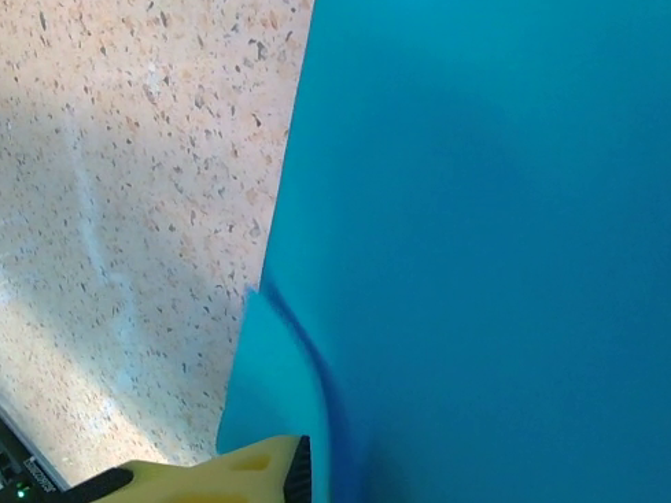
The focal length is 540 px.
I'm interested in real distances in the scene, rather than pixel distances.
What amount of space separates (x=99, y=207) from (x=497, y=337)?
15.6 centimetres

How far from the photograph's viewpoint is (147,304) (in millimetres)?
194

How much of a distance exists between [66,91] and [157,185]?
5.6cm

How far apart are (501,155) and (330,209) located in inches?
1.57

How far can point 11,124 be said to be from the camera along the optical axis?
8.97 inches

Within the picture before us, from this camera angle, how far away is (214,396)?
0.18 meters

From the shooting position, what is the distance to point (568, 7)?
7.2 cm

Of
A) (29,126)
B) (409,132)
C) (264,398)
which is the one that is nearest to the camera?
(409,132)

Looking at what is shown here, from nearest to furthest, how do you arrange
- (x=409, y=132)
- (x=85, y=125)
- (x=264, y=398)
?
(x=409, y=132), (x=264, y=398), (x=85, y=125)

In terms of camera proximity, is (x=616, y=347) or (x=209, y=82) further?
(x=209, y=82)

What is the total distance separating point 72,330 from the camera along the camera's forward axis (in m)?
0.26

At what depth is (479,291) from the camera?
9.2 centimetres

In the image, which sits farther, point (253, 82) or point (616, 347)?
point (253, 82)

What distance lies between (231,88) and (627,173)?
0.09 metres

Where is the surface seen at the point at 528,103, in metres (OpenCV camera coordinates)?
(0.028, -0.022, 0.078)

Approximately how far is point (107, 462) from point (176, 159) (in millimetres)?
214

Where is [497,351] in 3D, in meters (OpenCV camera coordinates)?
(0.028, 0.018, 0.093)

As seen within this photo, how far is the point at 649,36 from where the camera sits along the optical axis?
6.7cm

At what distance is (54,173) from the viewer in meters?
0.21

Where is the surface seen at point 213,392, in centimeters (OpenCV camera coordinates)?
(-4.1, 4.8, 18.0)

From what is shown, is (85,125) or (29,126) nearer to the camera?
(85,125)

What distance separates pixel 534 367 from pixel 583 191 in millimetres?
31

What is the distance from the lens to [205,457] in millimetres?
202
